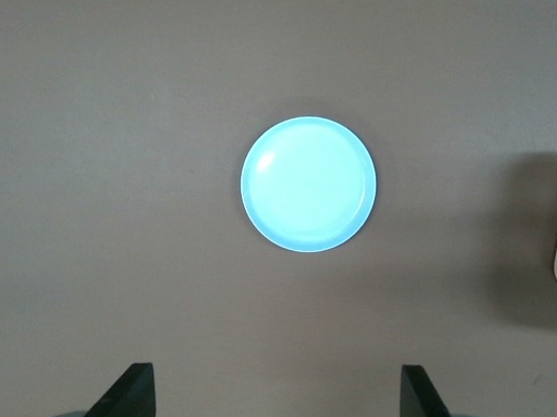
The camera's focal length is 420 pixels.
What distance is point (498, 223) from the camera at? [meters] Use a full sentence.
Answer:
The distance between the lens and point (498, 223) is 0.580 meters.
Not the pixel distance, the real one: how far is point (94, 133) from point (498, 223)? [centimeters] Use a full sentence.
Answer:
The direct distance between point (94, 133) and point (498, 223) works out to 58.6 centimeters.
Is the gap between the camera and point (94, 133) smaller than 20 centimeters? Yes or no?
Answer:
no
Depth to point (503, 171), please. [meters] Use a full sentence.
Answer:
Relative to the camera, point (503, 171) sits at a depth of 0.575 meters.
